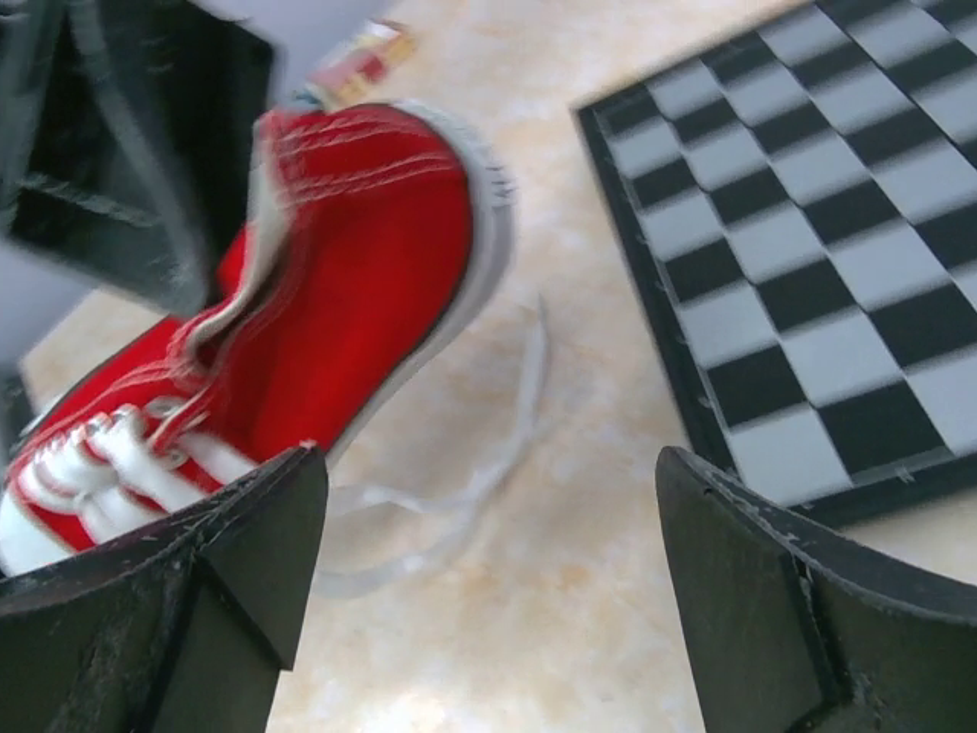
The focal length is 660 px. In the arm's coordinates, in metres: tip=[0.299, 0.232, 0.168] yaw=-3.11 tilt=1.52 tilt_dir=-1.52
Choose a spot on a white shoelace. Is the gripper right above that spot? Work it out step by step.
White shoelace: pixel (92, 481)
Going straight down, the gripper lands at: (650, 640)
Offset right in the image ≈ -0.139 m
Offset up in the image ≈ 0.025 m
Image right, in the arm's axes = (cos(yaw), sin(yaw)) = (cos(-3.11), sin(-3.11)) = (-1.000, -0.032)
Image up, in the arm's axes = (-sin(yaw), cos(yaw)) = (0.032, -1.000)
Move = offset right × image right + offset up × image up = -0.139 × (-1.000, -0.032) + 0.025 × (0.032, -1.000) = (0.140, -0.021) m
New position = tip + move = (0.299, 0.232) + (0.140, -0.021) = (0.439, 0.211) m
Distance to move = √(0.140² + (-0.021)²) = 0.142 m
Lined up (within 0.02 m)? 0.142 ≥ 0.02, so no
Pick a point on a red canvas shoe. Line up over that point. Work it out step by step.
Red canvas shoe: pixel (321, 373)
Going straight down, the gripper lands at: (650, 640)
Offset right in the image ≈ -0.059 m
Offset up in the image ≈ 0.049 m
Image right, in the arm's axes = (cos(yaw), sin(yaw)) = (cos(-3.11), sin(-3.11)) = (-1.000, -0.032)
Image up, in the arm's axes = (-sin(yaw), cos(yaw)) = (0.032, -1.000)
Move = offset right × image right + offset up × image up = -0.059 × (-1.000, -0.032) + 0.049 × (0.032, -1.000) = (0.061, -0.047) m
New position = tip + move = (0.299, 0.232) + (0.061, -0.047) = (0.360, 0.185) m
Distance to move = √(0.061² + (-0.047)²) = 0.077 m
Lined up before moving (within 0.02 m)? 0.077 ≥ 0.02, so no
